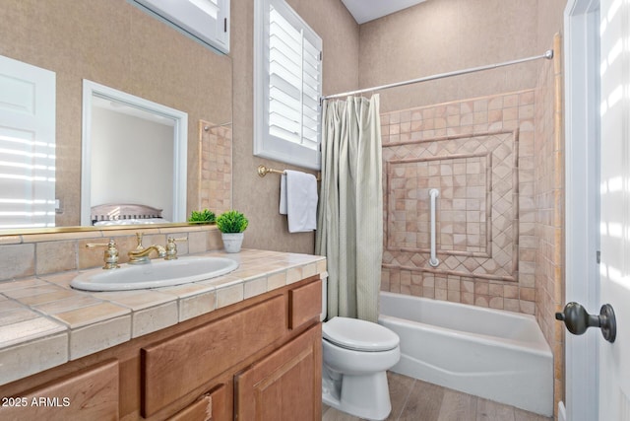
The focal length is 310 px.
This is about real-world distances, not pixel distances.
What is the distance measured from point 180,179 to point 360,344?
1.21 meters

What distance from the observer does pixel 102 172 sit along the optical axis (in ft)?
3.59

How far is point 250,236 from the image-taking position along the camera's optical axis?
5.77ft

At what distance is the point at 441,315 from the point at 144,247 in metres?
2.28

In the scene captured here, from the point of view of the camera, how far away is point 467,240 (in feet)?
8.16

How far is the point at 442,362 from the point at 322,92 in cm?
209

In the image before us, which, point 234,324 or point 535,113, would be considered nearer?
point 234,324

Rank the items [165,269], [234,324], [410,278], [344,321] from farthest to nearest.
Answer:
[410,278] → [344,321] → [165,269] → [234,324]

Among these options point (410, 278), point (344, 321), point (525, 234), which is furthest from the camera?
point (410, 278)

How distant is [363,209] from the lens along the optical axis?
2176mm

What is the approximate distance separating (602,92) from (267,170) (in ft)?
4.94

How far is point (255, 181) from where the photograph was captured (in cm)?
179

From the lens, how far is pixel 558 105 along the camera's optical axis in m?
1.54

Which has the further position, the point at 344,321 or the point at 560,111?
the point at 344,321

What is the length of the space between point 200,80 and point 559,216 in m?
1.89

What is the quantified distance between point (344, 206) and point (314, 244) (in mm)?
398

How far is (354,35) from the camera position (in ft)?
9.84

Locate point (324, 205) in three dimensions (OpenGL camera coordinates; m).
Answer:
(0.07, 0.04, -2.28)

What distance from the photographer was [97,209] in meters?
1.09

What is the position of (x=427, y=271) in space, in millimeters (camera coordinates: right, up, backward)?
(967, -524, -2631)

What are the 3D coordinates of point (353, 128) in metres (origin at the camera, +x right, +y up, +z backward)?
(0.28, 0.60, -2.24)

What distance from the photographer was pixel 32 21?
0.93 metres
